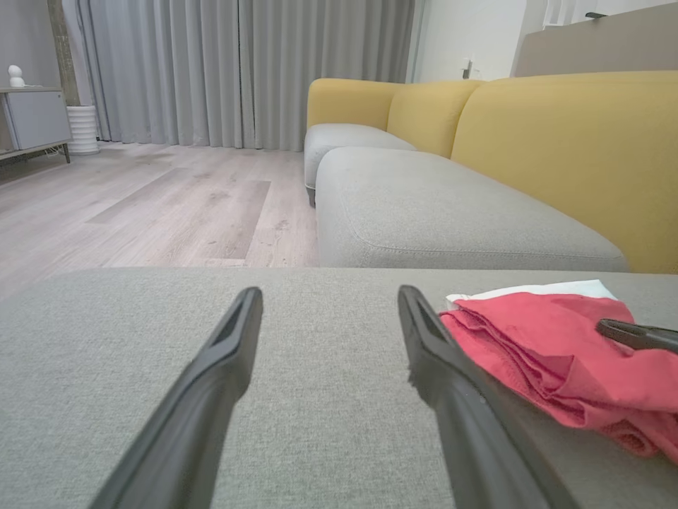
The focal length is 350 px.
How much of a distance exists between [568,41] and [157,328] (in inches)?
67.41

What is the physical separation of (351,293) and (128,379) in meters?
0.20

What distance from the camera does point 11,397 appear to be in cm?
20.4

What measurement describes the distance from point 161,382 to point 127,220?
1491 mm

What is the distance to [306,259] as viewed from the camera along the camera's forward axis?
1.25 meters

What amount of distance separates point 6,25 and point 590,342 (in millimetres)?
3379

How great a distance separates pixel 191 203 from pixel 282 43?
2.13m

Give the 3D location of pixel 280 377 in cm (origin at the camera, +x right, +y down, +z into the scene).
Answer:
(-4.0, 8.5, 23.4)

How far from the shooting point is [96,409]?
0.657 ft

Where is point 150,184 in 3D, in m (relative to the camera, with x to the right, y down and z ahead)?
(-1.112, -0.414, 2.001)

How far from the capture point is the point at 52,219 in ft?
4.61

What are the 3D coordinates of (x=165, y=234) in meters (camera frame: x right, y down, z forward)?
(-0.697, -0.081, 1.364)

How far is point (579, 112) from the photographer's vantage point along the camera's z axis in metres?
0.88

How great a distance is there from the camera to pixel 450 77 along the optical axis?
2344 millimetres

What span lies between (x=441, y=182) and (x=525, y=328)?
718mm

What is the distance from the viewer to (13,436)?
181 mm

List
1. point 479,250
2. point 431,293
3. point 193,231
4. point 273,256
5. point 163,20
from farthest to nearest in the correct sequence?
point 163,20, point 193,231, point 273,256, point 479,250, point 431,293

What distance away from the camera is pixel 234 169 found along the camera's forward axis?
252.3cm

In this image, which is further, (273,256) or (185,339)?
(273,256)

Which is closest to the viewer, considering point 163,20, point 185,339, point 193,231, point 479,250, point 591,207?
point 185,339

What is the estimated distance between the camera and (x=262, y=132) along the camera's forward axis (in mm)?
3379

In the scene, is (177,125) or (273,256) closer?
(273,256)
